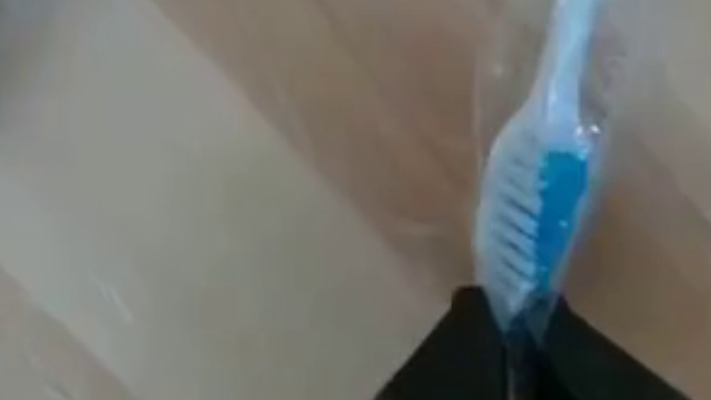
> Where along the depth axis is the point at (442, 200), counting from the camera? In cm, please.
11.0 centimeters
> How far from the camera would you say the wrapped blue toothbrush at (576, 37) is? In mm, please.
104 millimeters
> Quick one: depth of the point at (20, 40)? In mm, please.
113 millimeters
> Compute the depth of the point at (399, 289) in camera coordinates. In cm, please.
11.2 centimeters
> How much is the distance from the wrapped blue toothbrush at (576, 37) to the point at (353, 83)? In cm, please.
3.1 centimeters
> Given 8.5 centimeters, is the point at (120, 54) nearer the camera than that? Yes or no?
no
